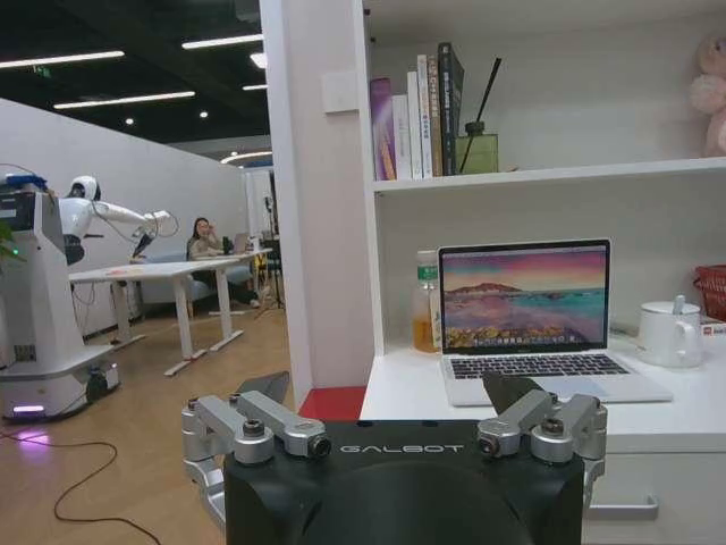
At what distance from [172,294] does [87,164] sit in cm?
164.6

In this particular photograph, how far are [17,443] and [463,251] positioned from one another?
2.64 meters

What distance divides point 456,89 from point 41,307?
257.3 cm

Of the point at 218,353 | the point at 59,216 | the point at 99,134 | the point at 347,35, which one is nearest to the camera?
the point at 347,35

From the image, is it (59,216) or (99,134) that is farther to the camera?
(99,134)

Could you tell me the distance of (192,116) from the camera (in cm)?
668.9

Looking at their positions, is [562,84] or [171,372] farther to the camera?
[171,372]

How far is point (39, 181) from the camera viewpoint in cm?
247.1

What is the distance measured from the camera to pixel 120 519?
163.3 cm

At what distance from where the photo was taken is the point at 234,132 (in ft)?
21.91

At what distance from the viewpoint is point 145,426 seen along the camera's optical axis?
2396 mm

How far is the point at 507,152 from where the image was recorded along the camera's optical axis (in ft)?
3.45

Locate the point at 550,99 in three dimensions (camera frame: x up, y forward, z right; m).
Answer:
(0.416, 1.025, 0.433)

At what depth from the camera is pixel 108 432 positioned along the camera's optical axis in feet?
7.71

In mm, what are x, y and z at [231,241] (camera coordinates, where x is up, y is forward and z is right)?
(497, 5910, -1754)

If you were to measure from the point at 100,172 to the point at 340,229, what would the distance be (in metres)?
4.58

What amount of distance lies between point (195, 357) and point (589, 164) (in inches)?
127.57

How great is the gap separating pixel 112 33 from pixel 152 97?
1.06m

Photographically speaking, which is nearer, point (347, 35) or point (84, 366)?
point (347, 35)

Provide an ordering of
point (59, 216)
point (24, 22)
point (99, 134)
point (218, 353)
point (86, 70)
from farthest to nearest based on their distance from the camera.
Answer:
point (86, 70), point (24, 22), point (99, 134), point (218, 353), point (59, 216)

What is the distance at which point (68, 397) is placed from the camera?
2.54m

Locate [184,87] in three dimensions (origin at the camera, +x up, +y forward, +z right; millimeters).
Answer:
(2843, 6598, -2679)

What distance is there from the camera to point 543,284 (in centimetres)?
80.2
